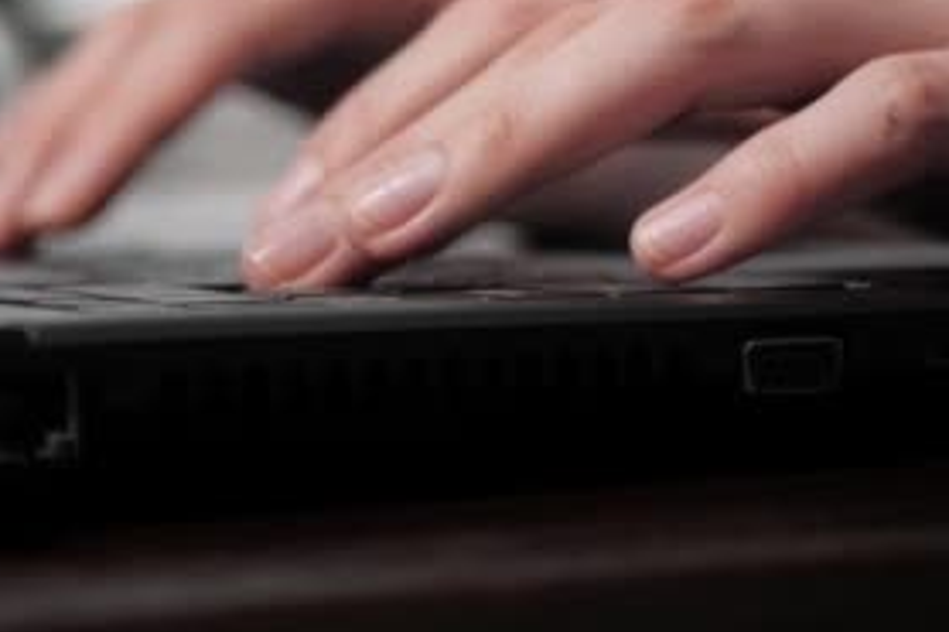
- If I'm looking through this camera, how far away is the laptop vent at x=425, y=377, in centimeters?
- Roughly 46.1 centimeters.
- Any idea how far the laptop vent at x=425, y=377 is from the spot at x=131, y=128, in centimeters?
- Around 34.4 centimeters, point to point.
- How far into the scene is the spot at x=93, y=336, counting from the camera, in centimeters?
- It's roughly 44.0 centimeters from the lens.
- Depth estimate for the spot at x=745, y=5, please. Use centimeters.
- Close to 55.0 centimeters.
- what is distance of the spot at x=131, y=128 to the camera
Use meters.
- Depth: 0.797 meters.
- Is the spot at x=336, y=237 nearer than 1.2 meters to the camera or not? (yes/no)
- yes
